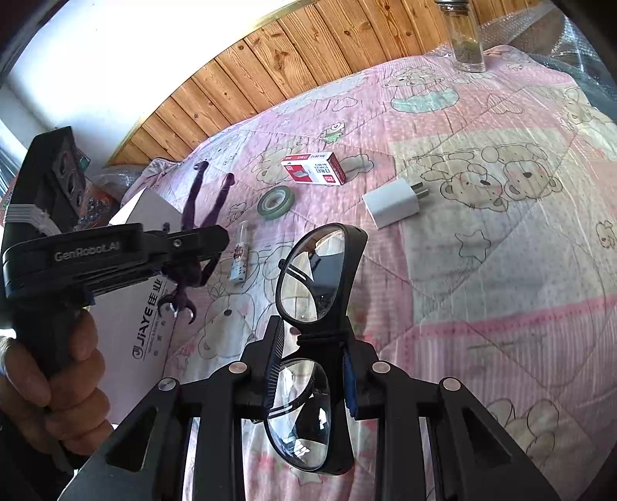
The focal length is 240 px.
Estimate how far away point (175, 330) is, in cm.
26.7
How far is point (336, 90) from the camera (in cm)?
40.1
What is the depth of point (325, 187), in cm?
25.8
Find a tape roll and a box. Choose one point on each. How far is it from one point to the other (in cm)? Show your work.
Tape roll: at (277, 200), depth ≈ 28.8 cm
Box: at (311, 167), depth ≈ 24.4 cm
Gap across the image ≈ 5.0 cm
Depth gap = 28.8 - 24.4 = 4.4 cm
Distance = √(gap across the image² + depth gap²) = √(5.0² + 4.4²) = 6.7 cm
